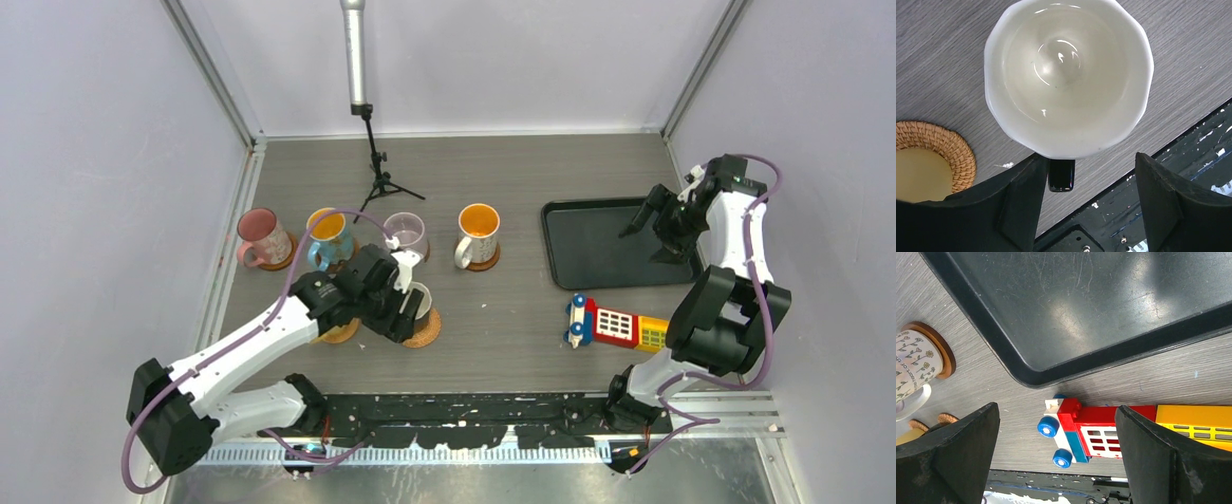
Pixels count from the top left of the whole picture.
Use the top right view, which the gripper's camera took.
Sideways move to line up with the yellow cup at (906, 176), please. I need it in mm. Estimate: 139 mm to the left.
